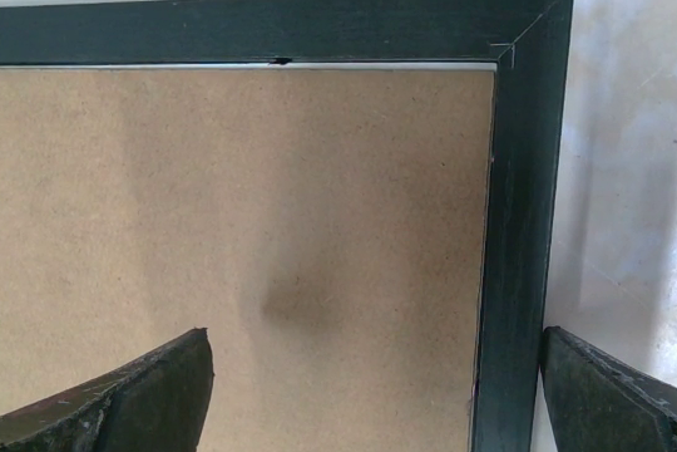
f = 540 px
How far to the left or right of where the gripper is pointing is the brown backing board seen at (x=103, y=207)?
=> Left: 9.1 cm
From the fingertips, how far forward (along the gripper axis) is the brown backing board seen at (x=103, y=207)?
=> 4.9 cm
